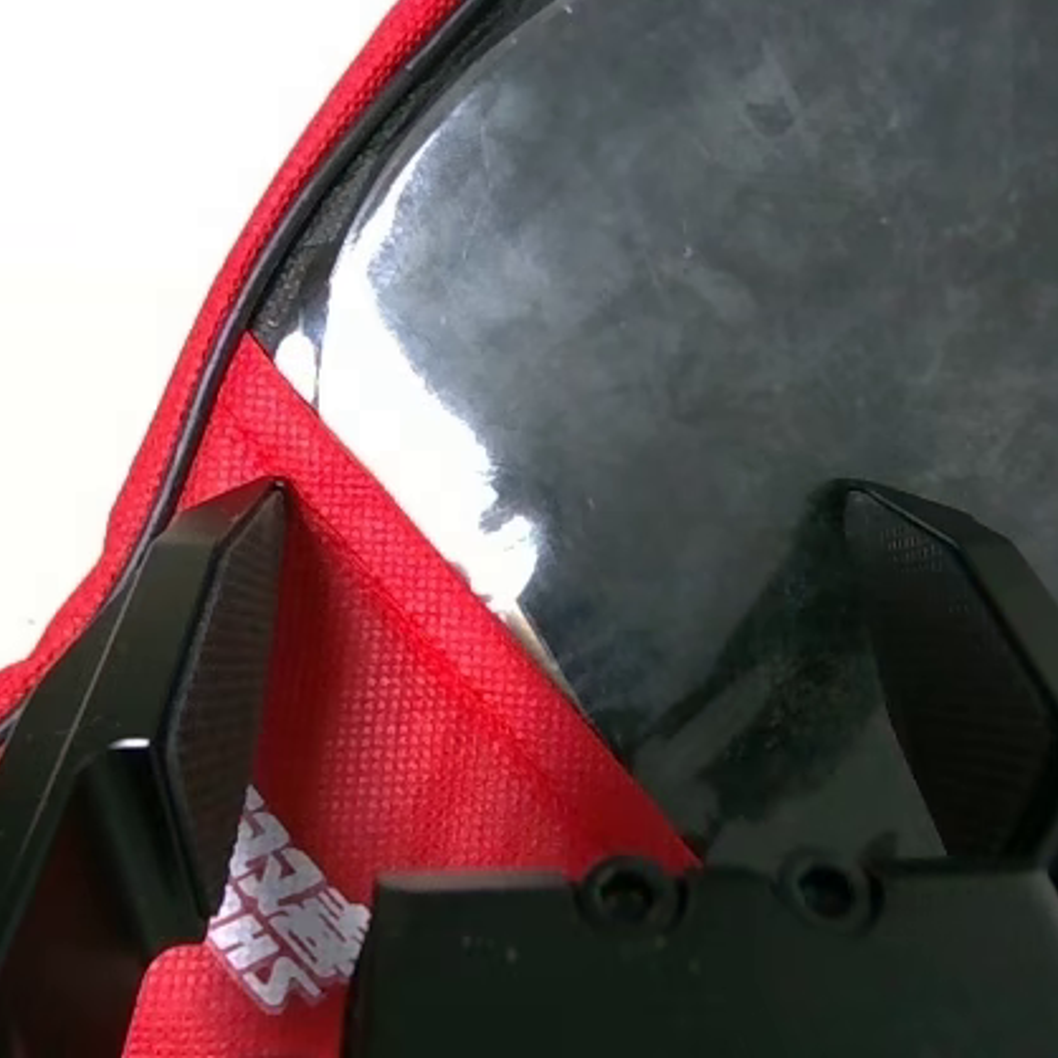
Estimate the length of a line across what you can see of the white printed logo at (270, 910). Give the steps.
Actual span: about 1.8 cm
Edge pixels: (220, 957), (318, 866)
Span in the image = sqrt((318 - 220)^2 + (957 - 866)^2) = 134 px
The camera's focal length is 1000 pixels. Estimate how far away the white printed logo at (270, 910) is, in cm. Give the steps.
Distance = focal length * actual span / span in the image = 1000 * 1.8 / 134 = 13.4 cm
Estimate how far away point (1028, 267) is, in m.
0.14
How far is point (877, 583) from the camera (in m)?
0.12
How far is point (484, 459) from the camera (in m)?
0.14
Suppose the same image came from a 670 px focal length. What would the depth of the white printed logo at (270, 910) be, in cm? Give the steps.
Distance = focal length * actual span / span in the image = 670 * 1.8 / 134 = 9.0 cm
